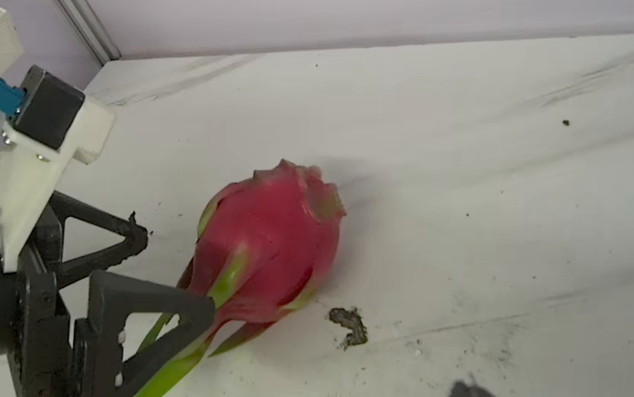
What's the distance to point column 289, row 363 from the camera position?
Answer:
36.2cm.
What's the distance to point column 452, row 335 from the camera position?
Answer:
34.2cm.
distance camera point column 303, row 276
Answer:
34.6cm.
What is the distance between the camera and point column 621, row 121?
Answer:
39.6cm.
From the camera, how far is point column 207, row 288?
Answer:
32.6cm.
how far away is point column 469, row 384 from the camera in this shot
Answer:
32.5cm.
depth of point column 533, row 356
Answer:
32.5cm.
